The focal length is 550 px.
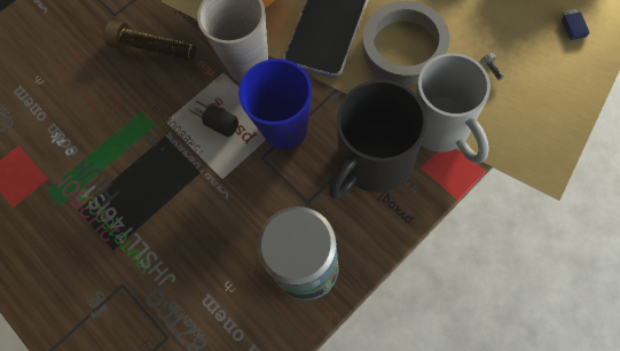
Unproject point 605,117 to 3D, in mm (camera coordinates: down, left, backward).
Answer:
(-137, -702, -1280)

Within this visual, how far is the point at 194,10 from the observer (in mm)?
687

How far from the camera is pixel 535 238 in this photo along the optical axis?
3.937ft

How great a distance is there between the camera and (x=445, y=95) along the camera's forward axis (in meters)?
0.618

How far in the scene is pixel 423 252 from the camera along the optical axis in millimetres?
1207

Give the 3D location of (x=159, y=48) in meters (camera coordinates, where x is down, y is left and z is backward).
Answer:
(-0.148, 0.175, -0.651)

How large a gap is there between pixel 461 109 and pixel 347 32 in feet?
0.532

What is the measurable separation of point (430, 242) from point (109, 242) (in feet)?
2.575

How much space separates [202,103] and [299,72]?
13.1 centimetres

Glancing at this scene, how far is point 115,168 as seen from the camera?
0.626 metres

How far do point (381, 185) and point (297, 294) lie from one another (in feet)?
0.471

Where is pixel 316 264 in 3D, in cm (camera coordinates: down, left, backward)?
(7.3, -0.6, -45.2)

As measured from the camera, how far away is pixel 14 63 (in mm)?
680

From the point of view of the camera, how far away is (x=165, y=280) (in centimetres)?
58.0

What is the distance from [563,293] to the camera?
3.799 feet

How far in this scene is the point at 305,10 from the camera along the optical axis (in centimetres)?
66.7
